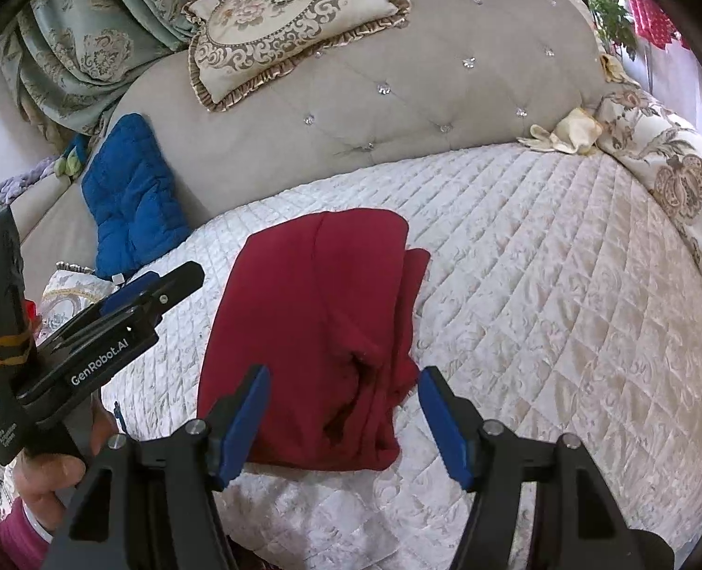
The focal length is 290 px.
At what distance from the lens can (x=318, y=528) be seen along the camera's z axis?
15.5 centimetres

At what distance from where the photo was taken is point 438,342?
0.758ft

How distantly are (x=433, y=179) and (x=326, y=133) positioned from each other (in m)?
0.235

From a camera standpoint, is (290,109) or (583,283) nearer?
(583,283)

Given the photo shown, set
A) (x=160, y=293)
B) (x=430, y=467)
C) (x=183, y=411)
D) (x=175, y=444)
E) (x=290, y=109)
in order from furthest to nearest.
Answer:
(x=290, y=109)
(x=183, y=411)
(x=430, y=467)
(x=160, y=293)
(x=175, y=444)

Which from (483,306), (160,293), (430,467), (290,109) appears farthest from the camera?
(290,109)

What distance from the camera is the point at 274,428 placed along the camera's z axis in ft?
0.587

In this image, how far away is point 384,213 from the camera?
0.866 ft

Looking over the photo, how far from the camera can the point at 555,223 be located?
0.849ft

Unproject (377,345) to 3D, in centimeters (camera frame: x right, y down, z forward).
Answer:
(1.8, 4.0, 18.8)

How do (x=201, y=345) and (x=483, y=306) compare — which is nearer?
(x=483, y=306)

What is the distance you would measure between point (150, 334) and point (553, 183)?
1.468 ft

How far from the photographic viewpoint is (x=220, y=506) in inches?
7.42

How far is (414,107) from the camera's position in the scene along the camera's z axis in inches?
16.71

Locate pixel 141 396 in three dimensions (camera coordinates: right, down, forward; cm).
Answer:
(-31.6, 16.6, 32.5)

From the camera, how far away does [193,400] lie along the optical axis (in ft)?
0.926

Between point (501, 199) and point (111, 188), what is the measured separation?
0.990m

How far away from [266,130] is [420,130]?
0.314 m

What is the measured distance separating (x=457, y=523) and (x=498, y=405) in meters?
0.088

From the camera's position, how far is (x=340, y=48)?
1.275ft

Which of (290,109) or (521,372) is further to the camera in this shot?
(290,109)

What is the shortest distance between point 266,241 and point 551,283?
30.4 cm

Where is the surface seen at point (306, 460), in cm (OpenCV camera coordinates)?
(-2.8, 11.3, 15.9)
